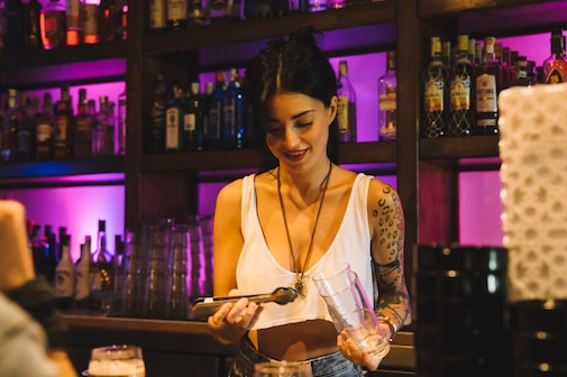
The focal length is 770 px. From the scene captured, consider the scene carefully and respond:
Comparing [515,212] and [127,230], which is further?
[127,230]

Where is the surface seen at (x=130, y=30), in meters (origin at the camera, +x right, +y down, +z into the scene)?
(-0.61, -0.63, 3.08)

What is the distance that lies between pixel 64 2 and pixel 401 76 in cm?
187

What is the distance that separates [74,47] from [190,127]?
2.15 feet

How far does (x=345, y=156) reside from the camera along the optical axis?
8.54ft

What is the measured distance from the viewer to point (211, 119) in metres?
2.95

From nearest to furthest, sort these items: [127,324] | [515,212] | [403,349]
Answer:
1. [515,212]
2. [403,349]
3. [127,324]

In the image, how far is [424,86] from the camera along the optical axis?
8.26 feet

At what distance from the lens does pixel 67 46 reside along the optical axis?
322cm

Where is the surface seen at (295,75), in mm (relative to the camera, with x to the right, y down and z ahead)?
(32, -290, 1982)

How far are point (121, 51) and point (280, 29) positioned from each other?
731 millimetres

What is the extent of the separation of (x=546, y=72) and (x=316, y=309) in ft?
3.74

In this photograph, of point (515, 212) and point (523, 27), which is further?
point (523, 27)

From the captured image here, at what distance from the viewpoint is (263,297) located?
161cm

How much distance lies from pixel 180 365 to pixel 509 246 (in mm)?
2099

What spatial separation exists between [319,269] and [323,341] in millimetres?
176

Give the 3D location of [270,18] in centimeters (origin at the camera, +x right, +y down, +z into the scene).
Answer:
(-5, -61, 277)

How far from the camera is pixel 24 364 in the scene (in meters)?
0.52

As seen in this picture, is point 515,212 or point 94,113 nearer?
point 515,212

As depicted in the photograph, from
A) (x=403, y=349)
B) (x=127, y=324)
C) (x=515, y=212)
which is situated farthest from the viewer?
(x=127, y=324)

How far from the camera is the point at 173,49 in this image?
298 cm

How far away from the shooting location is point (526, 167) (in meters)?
0.83

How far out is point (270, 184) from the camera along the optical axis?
218 cm
